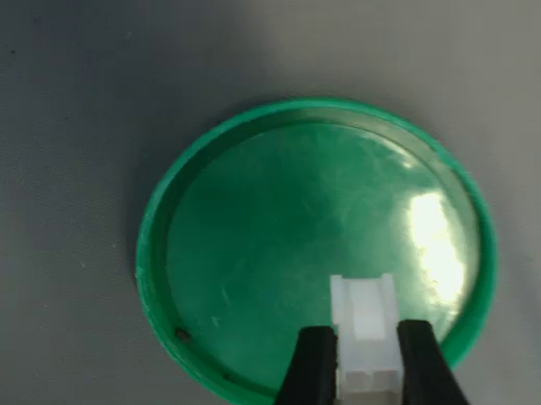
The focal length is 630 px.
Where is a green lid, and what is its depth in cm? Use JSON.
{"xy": [302, 192], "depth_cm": 15.1}
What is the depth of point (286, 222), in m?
0.154
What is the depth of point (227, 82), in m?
0.143
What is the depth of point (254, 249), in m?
0.156
